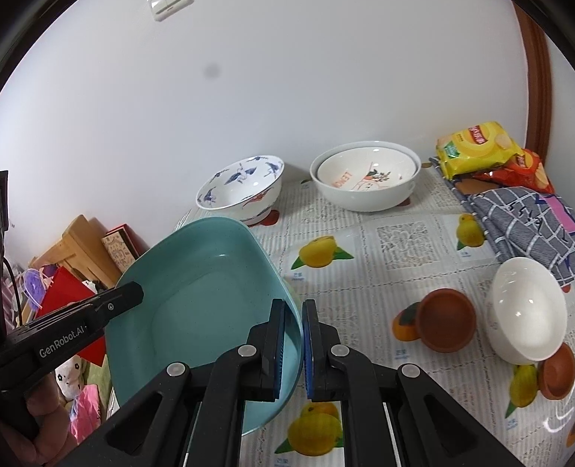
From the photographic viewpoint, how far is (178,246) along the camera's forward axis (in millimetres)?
163

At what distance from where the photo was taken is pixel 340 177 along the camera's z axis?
440 mm

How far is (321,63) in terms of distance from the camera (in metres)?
0.35

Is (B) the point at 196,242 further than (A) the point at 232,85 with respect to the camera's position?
No

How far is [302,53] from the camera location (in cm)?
33.7

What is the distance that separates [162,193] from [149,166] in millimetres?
89

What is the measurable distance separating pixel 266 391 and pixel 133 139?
63.9 centimetres

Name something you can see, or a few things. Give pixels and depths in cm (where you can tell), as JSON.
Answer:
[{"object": "yellow snack bag", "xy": [475, 147], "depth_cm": 29.9}, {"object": "brown saucer", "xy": [446, 320], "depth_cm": 18.7}, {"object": "grey checked cloth", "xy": [530, 225]}, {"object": "plain white bowl", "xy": [527, 310]}, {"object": "orange-red packet", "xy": [527, 173]}]

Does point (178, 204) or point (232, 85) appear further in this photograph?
point (178, 204)

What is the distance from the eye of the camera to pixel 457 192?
33.4cm

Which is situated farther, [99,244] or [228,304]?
[99,244]

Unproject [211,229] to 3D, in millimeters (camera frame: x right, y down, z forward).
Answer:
(-56, -3, 163)

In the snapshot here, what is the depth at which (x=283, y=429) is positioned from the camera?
6.72 inches

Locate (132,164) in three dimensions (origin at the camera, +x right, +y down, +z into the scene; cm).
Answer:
(-43.1, -19.8, 51.1)

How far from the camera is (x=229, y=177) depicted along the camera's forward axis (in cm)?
48.8

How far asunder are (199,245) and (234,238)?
1.19 inches

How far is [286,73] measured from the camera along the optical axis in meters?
0.37

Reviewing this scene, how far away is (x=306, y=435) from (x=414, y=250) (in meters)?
0.27
